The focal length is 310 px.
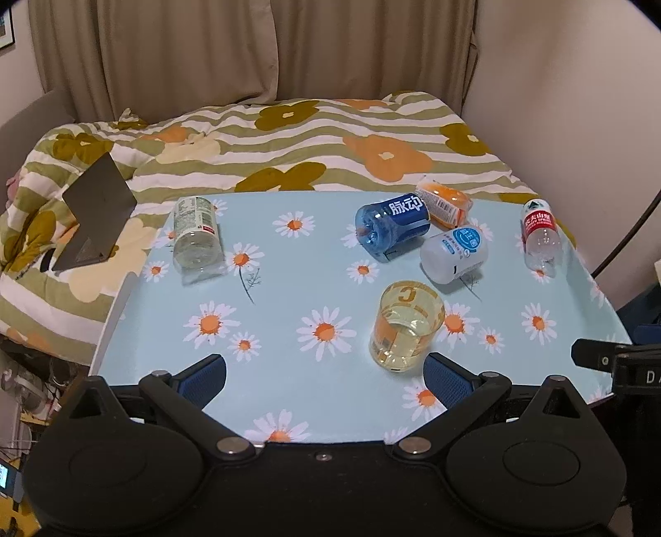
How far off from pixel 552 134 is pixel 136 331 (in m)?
1.27

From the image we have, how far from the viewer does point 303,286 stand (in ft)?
1.23

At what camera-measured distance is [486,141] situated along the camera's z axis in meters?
1.17

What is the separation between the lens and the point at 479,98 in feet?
3.73

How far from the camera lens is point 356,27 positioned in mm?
1057

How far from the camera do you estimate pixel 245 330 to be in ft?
1.10

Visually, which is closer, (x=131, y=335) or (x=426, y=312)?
(x=426, y=312)

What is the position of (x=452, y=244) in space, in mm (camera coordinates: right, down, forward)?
(152, -49, 340)

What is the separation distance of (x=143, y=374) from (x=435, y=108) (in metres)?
1.42

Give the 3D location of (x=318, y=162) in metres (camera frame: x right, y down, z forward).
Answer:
(-0.016, -0.353, 0.828)

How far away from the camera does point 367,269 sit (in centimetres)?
39.4

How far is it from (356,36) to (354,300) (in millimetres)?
1408

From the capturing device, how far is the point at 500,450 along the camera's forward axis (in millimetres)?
52

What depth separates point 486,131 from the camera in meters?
1.16

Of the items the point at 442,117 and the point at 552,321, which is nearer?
the point at 552,321

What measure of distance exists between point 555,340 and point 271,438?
0.37 metres

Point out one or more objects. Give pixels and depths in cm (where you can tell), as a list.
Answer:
- orange bottle (444, 205): 41.4 cm
- white bottle (455, 254): 33.6 cm
- red-label water bottle (539, 236)
- blue bottle (393, 225): 36.9 cm
- cup (407, 326): 26.0 cm
- flowered bed quilt (331, 149): 85.9 cm

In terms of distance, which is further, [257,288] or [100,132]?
[100,132]
